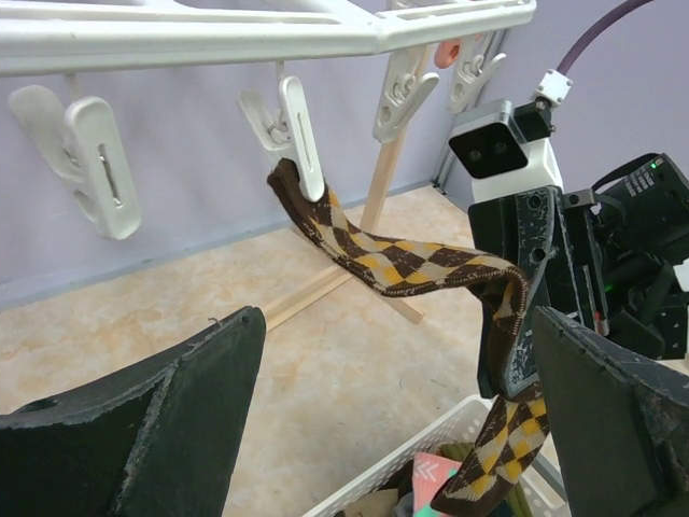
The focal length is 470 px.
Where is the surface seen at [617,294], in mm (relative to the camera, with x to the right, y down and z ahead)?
(204, 27, 327)

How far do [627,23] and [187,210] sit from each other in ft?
2.464

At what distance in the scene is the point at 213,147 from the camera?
674 millimetres

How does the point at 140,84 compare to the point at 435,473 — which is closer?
the point at 435,473

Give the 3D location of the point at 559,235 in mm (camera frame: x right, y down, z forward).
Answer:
(125, -13, 258)

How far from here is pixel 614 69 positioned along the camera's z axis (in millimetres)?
734

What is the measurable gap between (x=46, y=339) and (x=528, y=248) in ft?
1.825

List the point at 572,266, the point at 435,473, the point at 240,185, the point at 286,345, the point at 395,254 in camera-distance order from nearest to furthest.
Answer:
the point at 395,254 → the point at 572,266 → the point at 435,473 → the point at 286,345 → the point at 240,185

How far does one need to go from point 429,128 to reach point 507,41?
0.728 feet

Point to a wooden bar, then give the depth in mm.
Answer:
(331,285), 716 mm

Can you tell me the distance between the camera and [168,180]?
0.665 m

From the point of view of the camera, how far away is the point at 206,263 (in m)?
0.716

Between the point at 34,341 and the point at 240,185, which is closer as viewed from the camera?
the point at 34,341

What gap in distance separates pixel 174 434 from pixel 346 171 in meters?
0.803

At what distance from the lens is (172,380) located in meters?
0.095

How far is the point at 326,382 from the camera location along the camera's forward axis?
0.598 m

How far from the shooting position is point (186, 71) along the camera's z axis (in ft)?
1.919

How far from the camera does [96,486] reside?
0.073 m

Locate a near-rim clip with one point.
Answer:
(298, 135)
